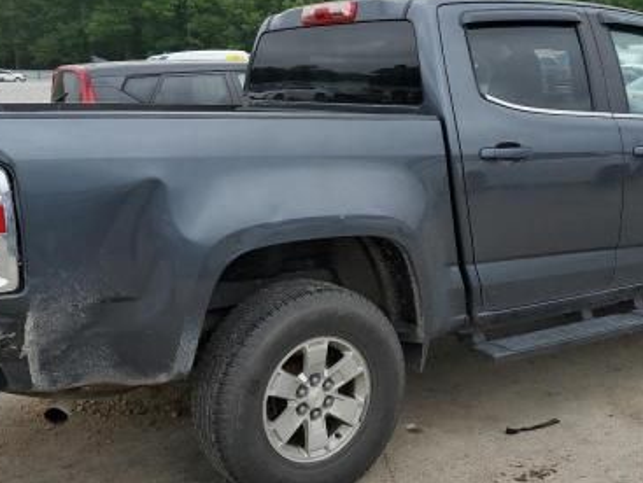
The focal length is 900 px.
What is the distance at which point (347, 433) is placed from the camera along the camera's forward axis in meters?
3.45

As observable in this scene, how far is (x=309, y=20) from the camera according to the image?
4389 millimetres

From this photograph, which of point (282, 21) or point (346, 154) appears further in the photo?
point (282, 21)

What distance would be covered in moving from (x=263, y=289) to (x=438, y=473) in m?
1.07

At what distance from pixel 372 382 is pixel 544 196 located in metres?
1.13

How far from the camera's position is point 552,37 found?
4123mm

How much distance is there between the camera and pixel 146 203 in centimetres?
296

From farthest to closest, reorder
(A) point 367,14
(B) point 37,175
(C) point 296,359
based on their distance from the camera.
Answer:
(A) point 367,14 → (C) point 296,359 → (B) point 37,175

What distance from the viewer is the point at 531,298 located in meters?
3.91

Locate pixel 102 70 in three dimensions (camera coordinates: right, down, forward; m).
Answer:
(-2.22, -1.74, 9.29)

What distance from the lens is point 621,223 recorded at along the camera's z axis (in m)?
4.13

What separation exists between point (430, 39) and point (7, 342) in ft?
6.68

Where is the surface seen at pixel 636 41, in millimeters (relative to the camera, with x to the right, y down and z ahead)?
(1574, -1002, 4433)

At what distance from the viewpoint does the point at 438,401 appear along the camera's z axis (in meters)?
4.45

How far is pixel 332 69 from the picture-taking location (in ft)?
14.0

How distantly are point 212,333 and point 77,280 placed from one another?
0.64m

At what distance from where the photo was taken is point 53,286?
9.46 feet

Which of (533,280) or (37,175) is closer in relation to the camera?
(37,175)

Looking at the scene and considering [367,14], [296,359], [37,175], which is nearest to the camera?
[37,175]

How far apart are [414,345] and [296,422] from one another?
28.4 inches

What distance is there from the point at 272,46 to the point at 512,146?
1.54 meters

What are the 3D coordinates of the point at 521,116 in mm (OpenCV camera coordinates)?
(857, -537, 3834)

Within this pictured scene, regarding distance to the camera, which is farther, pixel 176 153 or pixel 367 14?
pixel 367 14
